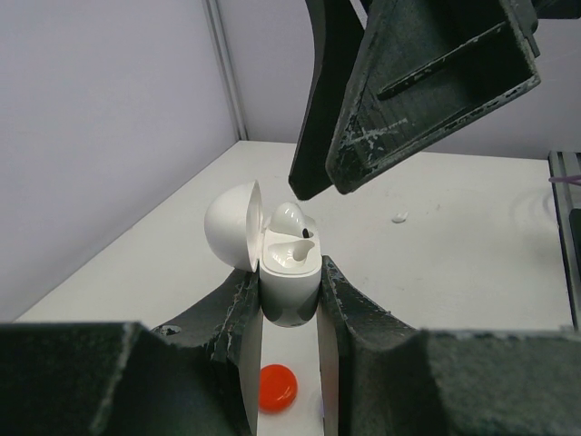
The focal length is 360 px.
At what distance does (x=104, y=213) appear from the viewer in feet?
2.155

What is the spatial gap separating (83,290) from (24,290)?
90 mm

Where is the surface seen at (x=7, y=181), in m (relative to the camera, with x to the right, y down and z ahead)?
(-0.412, -0.059, 0.511)

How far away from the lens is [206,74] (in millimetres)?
845

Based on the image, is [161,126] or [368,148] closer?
[368,148]

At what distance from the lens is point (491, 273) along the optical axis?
0.466 metres

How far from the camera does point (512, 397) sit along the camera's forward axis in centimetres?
3.0

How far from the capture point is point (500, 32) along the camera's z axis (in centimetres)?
12.0

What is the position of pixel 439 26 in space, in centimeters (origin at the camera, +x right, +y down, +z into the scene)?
(5.3, -7.0, 12.6)

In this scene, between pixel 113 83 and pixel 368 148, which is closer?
pixel 368 148

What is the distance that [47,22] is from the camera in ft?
1.735

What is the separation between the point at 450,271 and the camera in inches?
18.92

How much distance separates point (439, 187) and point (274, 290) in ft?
1.985

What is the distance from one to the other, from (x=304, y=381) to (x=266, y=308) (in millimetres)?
300

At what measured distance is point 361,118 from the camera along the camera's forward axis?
0.122 meters

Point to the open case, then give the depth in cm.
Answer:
(289, 300), 11.3 cm

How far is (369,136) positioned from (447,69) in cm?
3.9

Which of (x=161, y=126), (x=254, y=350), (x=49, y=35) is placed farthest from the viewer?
(x=161, y=126)
